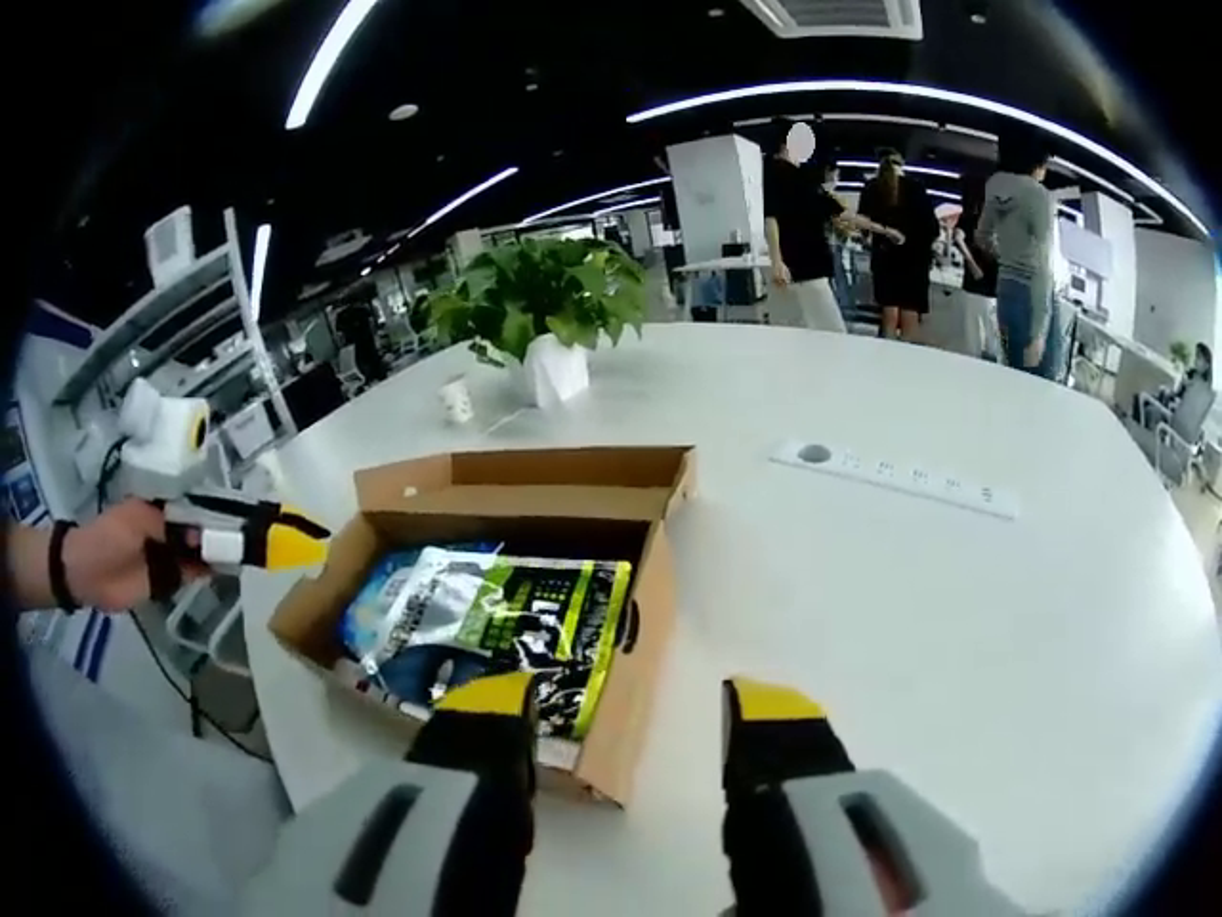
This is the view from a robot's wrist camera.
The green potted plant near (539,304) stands 26.6 cm high.
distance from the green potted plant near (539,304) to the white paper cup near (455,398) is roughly 25.3 cm
